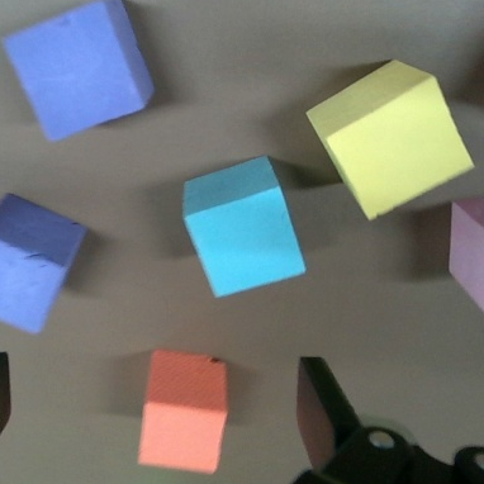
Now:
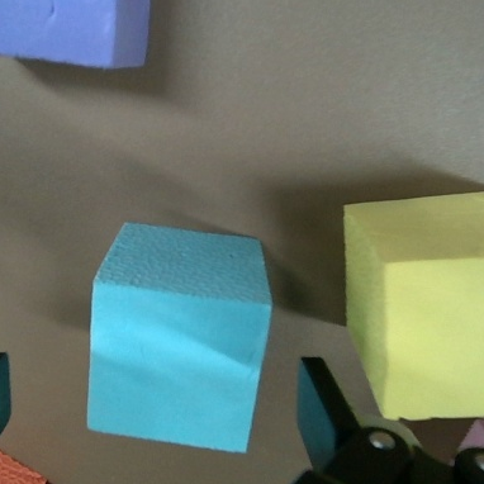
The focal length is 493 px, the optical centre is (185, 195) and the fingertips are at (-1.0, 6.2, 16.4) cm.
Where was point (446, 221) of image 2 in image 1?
[359, 96]
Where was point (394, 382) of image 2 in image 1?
[363, 197]
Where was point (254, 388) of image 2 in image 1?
[292, 235]
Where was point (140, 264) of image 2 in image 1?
[203, 198]
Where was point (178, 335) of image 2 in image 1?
[239, 224]
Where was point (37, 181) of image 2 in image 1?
[126, 183]
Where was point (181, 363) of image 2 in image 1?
[248, 238]
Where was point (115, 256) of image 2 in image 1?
[189, 200]
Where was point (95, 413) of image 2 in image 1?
[218, 286]
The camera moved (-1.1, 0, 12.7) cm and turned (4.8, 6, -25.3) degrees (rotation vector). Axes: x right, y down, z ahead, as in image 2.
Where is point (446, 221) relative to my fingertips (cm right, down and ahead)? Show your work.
Same point in image 1: (359, 96)
Lens distortion: small
Without the rotation = (359, 96) rotated by (-4.8, -6, 25.3) degrees = (319, 209)
Shift in x = 319 - 446 = -127 px
Pixels from centre = 319 - 185 = 134 px
Depth = (focal length * move right - pixels from centre * move ahead) / shift = (493 * (-1.1) - 134 * 12.7) / (-127) = (-542.3 - 1701.8) / (-127) = -2244.1 / (-127) = 17.7 cm
Right of the camera = (x - centre x) * depth / focal length = (446 - 185) * 17.7 / 493 = 9.4 cm
Down from the camera = (y - centre y) * depth / focal length = (221 - 195) * 17.7 / 493 = 0.9 cm
Offset = (right, down, depth) - fingertips = (9.4, 0.9, 17.7) - (-1.0, 6.2, 16.4) = (10.4, -5.3, 1.3) cm
Between the fingers? no
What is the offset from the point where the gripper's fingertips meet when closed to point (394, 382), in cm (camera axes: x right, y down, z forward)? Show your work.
Same point in image 1: (363, 197)
Lens distortion: small
Without the rotation = (363, 197) rotated by (-4.8, -6, 25.3) degrees = (283, 300)
Shift in x = 283 - 394 = -111 px
Pixels from centre = 283 - 185 = 98 px
Depth = (focal length * move right - pixels from centre * move ahead) / shift = (493 * (-1.1) - 98 * 12.7) / (-111) = (-542.3 - 1244.6) / (-111) = -1786.9 / (-111) = 16.1 cm
Right of the camera = (x - centre x) * depth / focal length = (394 - 185) * 16.1 / 493 = 6.8 cm
Down from the camera = (y - centre y) * depth / focal length = (382 - 195) * 16.1 / 493 = 6.1 cm
Offset = (right, down, depth) - fingertips = (6.8, 6.1, 16.1) - (-1.0, 6.2, 16.4) = (7.8, -0.1, -0.3) cm
Between the fingers? no
